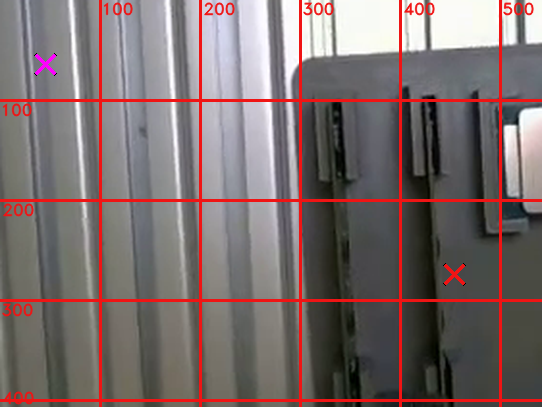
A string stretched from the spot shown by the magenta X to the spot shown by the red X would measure 192 millimeters.
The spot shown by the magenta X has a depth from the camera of 327 millimeters.
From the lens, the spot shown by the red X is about 309 millimeters away.
